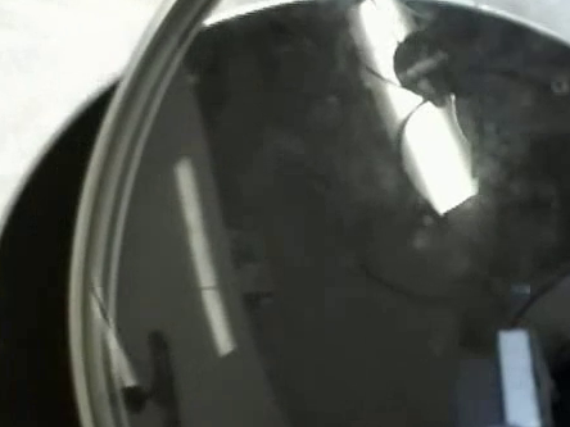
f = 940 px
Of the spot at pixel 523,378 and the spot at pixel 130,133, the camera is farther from the spot at pixel 130,133.
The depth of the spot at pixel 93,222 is 22 cm.
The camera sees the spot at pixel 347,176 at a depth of 21 cm.
